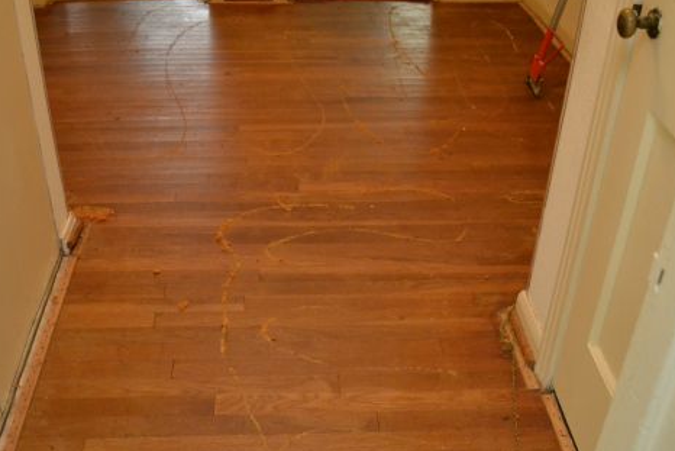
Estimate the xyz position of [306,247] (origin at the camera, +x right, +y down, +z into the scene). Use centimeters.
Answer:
(-10, 7, 256)

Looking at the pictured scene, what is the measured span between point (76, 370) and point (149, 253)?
56 centimetres

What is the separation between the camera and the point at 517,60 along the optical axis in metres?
4.02

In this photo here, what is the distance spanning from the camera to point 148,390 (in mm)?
1978

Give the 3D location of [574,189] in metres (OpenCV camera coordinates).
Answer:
(0.55, -0.08, 1.89)

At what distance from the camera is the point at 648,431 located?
864 mm

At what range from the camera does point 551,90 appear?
3697mm

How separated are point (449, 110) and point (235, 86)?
1001 mm

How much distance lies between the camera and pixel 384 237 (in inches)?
103

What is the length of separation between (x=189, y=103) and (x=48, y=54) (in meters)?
0.99

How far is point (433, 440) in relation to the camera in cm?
187

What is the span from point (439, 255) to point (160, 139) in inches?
52.1

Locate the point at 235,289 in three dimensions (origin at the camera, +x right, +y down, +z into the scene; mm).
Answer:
(-309, 193, 2355)

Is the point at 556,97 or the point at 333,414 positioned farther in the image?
the point at 556,97

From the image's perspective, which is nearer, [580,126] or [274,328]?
[580,126]

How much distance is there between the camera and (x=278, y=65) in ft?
12.8

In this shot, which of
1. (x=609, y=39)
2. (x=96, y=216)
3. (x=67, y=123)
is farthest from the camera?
(x=67, y=123)

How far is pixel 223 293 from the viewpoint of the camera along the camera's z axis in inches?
91.9

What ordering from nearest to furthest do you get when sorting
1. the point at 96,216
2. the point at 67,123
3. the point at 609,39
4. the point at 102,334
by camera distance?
1. the point at 609,39
2. the point at 102,334
3. the point at 96,216
4. the point at 67,123

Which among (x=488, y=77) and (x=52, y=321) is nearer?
(x=52, y=321)

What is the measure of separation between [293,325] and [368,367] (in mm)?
266

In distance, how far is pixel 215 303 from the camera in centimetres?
229

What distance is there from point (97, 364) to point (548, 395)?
1.17 m
